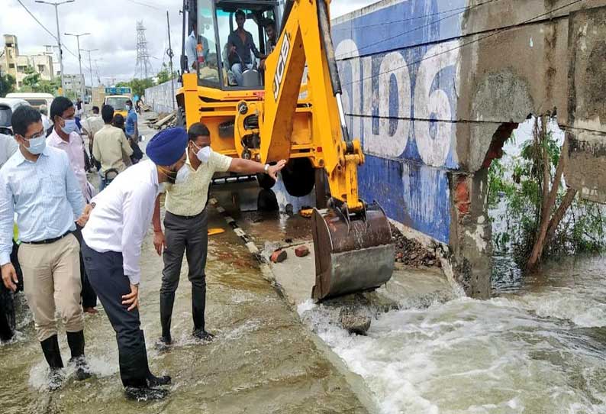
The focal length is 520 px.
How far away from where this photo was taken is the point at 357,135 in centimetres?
834

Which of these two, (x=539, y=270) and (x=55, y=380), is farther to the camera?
(x=539, y=270)

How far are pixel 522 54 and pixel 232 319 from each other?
12.2ft

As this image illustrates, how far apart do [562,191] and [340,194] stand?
4522mm

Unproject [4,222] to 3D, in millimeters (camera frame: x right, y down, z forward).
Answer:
(-2146, 113, 3779)

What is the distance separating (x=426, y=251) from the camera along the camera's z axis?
6453 millimetres

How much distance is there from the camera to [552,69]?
459cm

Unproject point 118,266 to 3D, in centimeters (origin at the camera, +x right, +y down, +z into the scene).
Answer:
(-123, 39, 350)

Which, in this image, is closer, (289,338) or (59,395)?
(59,395)

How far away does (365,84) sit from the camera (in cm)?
791

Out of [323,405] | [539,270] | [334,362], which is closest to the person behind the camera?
[323,405]

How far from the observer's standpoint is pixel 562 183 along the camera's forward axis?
7.30 metres

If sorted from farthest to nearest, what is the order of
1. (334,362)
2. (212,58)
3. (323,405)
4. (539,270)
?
(212,58) > (539,270) > (334,362) > (323,405)

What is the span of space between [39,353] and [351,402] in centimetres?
273

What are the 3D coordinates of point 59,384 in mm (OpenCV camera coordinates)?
(-1826, 1329, 3930)

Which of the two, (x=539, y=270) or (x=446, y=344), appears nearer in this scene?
(x=446, y=344)

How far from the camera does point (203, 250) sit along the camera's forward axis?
14.7 ft

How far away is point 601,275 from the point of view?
21.7 ft

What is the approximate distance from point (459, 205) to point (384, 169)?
6.05 feet

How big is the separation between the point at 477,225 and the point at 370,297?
1.54 m

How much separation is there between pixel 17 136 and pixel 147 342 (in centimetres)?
201

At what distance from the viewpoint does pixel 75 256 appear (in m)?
3.91

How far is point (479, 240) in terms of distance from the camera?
586 cm
